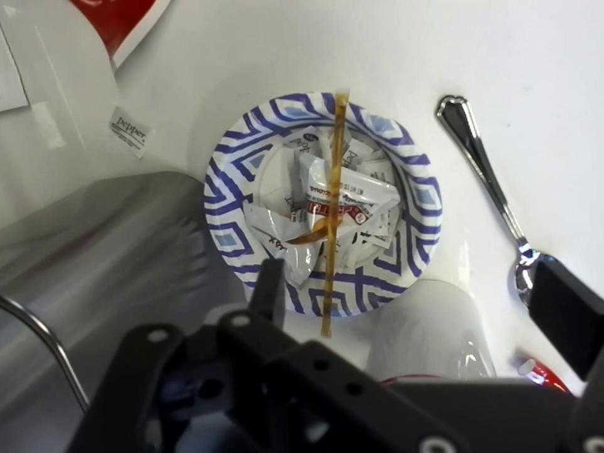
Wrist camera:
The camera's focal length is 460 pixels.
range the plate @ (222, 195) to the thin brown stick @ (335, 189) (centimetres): 8
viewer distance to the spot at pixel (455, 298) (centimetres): 31
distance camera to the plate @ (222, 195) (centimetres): 30
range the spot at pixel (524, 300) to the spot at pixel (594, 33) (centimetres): 17
